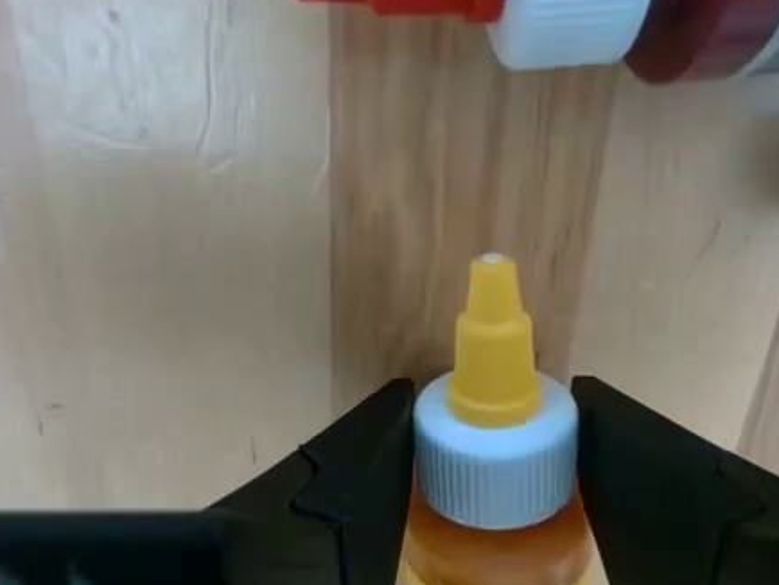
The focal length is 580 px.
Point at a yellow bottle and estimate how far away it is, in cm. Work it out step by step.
Location: (498, 544)
Edge pixels: (417, 438), (575, 438)
Size in the image = 575 − 417 = 158 px
Physical size ≈ 2.5 cm
Depth = focal length × physical size ÷ size in the image = 580 × 2.5 ÷ 158 = 9.2 cm
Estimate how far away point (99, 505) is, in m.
0.11
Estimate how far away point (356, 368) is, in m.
0.11
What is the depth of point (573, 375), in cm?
11.7
